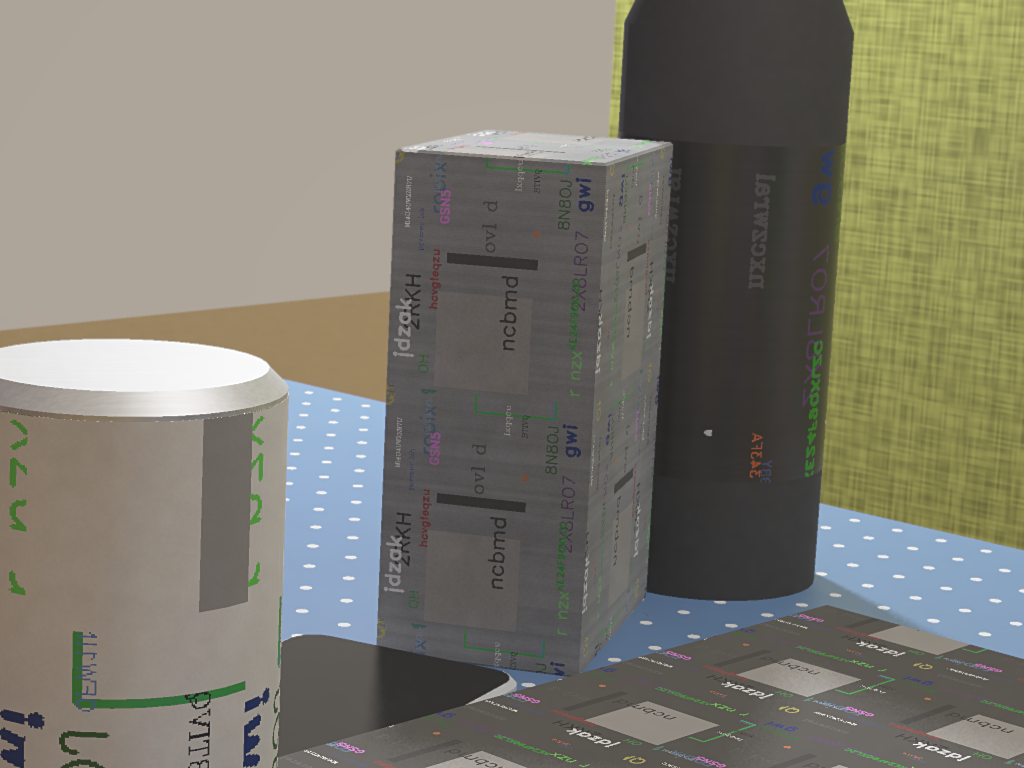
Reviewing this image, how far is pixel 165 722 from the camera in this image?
1.454 ft

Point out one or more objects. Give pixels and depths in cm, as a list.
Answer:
- box (521, 395): 66.5 cm

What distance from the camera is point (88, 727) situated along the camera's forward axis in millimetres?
440

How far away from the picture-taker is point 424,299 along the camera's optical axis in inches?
26.30

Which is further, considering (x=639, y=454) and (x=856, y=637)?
(x=639, y=454)

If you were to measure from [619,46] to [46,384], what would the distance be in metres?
0.921

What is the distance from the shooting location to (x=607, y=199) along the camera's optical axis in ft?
2.140

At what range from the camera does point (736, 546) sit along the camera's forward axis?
2.501 ft

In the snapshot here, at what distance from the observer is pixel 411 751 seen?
0.522 metres

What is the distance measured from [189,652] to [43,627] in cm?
2.8

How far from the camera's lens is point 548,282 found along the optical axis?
0.657 metres

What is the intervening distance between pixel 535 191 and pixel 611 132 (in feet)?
2.259

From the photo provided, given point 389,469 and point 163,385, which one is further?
point 389,469

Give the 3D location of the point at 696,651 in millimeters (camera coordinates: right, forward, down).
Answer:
(48, 609, 70)

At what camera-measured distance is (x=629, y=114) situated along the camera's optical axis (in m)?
0.760

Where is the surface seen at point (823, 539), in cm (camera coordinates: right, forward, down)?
(11.5, 85.5, 5.7)

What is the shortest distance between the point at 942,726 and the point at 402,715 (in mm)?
142

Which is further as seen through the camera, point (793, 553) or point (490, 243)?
point (793, 553)
